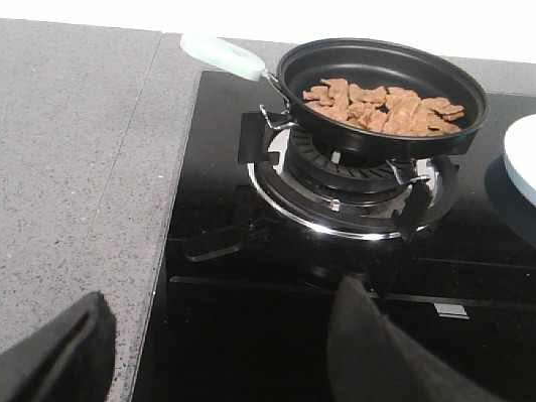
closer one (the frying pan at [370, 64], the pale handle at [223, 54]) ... pale handle
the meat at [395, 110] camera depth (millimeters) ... 392
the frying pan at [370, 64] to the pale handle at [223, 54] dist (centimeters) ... 17.1
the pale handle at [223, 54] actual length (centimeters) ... 6.4
